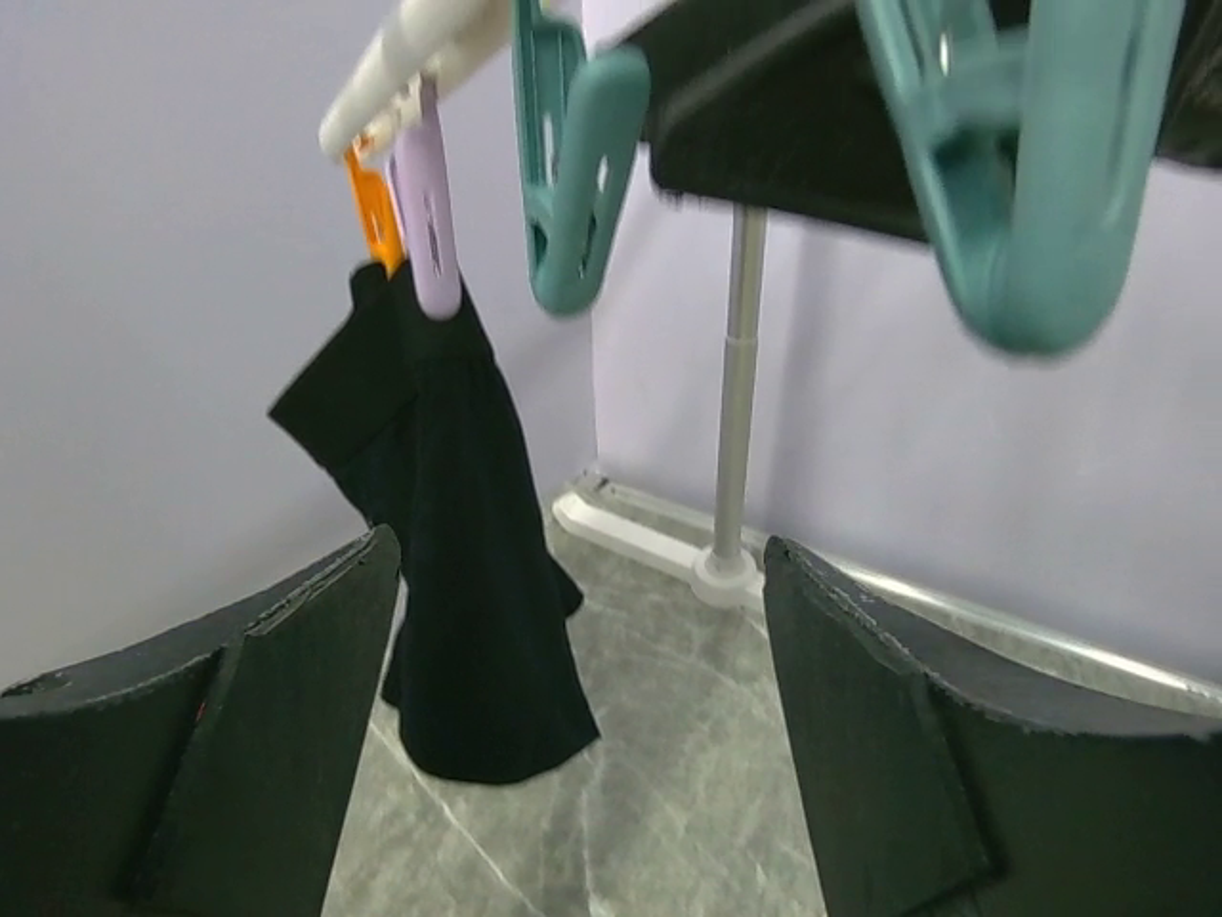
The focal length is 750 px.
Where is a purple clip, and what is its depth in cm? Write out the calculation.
Position in the image: (432, 211)
Edge pixels: (412, 126), (435, 318)
Size in pixels = √((435 - 412)² + (318 - 126)²) = 193 px
Real size ≈ 6.0 cm
Depth = focal length · real size / size in pixels = 750 · 6.0 / 193 = 23.3 cm
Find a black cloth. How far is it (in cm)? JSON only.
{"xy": [468, 574], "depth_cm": 28.9}
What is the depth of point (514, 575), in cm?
30.3
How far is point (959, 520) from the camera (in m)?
0.677
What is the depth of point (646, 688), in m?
0.594
